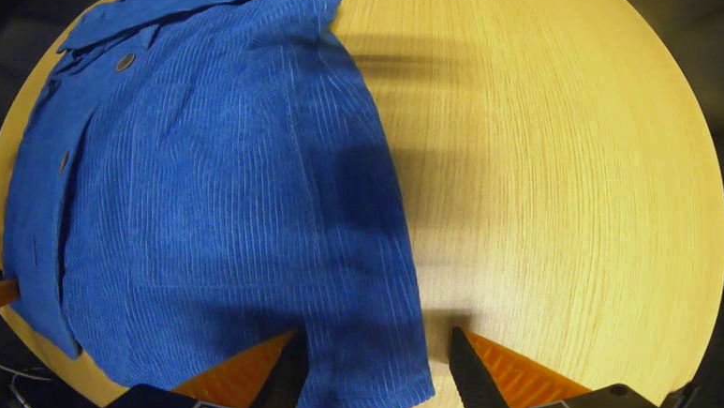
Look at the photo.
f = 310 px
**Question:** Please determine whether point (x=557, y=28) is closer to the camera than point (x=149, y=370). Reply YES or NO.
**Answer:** NO

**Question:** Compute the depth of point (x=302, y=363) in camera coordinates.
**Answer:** 119 mm

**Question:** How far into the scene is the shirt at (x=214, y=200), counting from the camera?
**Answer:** 137 mm

